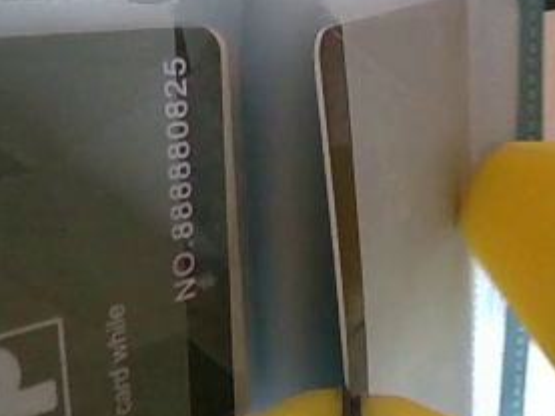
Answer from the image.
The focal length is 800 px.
Pixel [291, 253] appears at a camera distance of 9.3 cm.
From the lens, pixel [247, 1] is about 8.9 cm away.
Going straight from pixel [247, 1] to pixel [291, 253] covers 3.0 cm.
